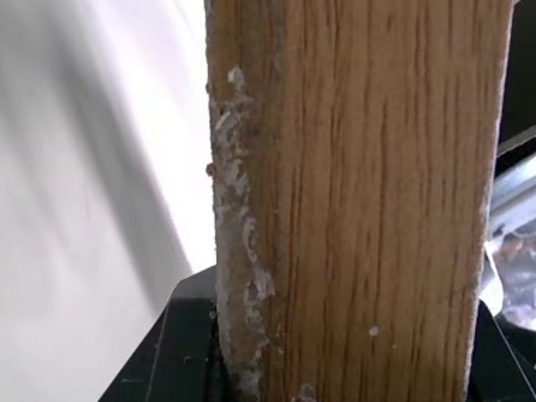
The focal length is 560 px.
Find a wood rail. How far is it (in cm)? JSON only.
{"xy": [355, 184], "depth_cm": 5.8}
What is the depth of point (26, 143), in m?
0.217
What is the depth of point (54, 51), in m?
0.261
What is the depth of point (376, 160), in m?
0.057
